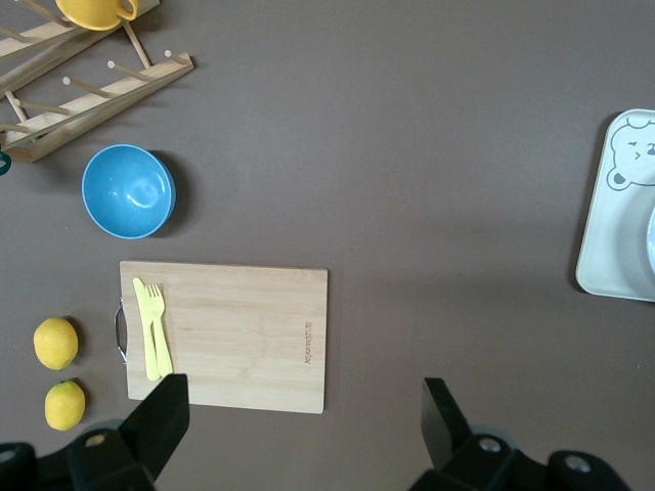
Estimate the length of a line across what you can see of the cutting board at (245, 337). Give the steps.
Real size ≈ 32.5 cm
Edges: (127, 332), (324, 341)
Size in pixels = √((324 - 127)² + (341 - 332)²) = 197 px
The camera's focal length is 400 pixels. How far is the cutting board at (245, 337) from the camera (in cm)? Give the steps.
Depth = focal length · real size / size in pixels = 400 · 32.5 / 197 = 66.0 cm
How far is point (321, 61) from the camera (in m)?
0.567
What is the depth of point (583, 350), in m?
0.609
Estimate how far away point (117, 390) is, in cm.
67.5
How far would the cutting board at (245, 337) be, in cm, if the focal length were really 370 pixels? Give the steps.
Depth = focal length · real size / size in pixels = 370 · 32.5 / 197 = 61.0 cm
